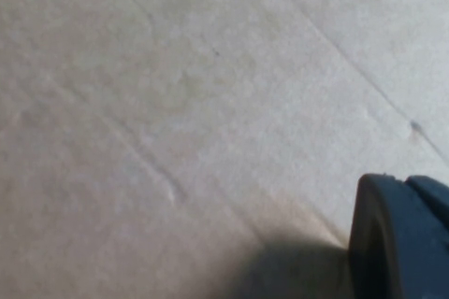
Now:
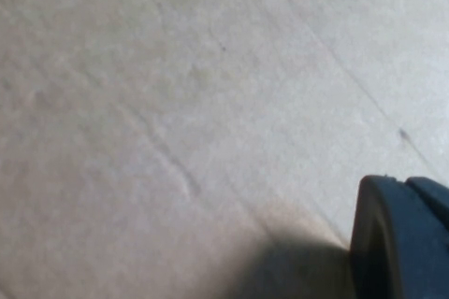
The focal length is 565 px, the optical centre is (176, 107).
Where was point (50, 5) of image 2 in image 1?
[38, 26]
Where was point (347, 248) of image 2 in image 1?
[345, 246]
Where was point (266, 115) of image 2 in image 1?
[260, 117]
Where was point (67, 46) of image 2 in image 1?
[54, 64]
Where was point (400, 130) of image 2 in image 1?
[412, 122]
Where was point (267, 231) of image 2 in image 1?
[257, 233]
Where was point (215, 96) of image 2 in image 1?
[206, 102]
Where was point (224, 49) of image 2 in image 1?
[216, 54]
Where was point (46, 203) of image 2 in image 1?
[29, 217]
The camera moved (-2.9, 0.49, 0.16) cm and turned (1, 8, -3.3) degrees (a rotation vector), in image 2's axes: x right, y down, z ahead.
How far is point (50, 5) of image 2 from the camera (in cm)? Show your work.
Same point in image 1: (38, 26)
Lens distortion: small
With the camera's turn undone = (38, 26) rotated by (-1, -8, 3.3) degrees = (-44, 22)
Shift in x = -44 - 50 = -94 px
Pixels from centre = -44 - 176 = -220 px
Depth = (focal length × move right - pixels from centre × move ahead) / shift = (565 × (-2.9) - (-220) × 0.16) / (-94) = (-1638.5 - (-35.2)) / (-94) = -1603.3 / (-94) = 17.1 cm
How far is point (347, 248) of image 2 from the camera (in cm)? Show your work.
Same point in image 1: (345, 246)
Lens distortion: small
With the camera's turn undone = (345, 246) rotated by (-1, -8, 3.3) degrees = (254, 259)
Shift in x = 254 - 347 = -93 px
Pixels from centre = 254 - 176 = 78 px
Depth = (focal length × move right - pixels from centre × move ahead) / shift = (565 × (-2.9) - 78 × 0.16) / (-93) = (-1638.5 - 12.48) / (-93) = -1650.98 / (-93) = 17.8 cm
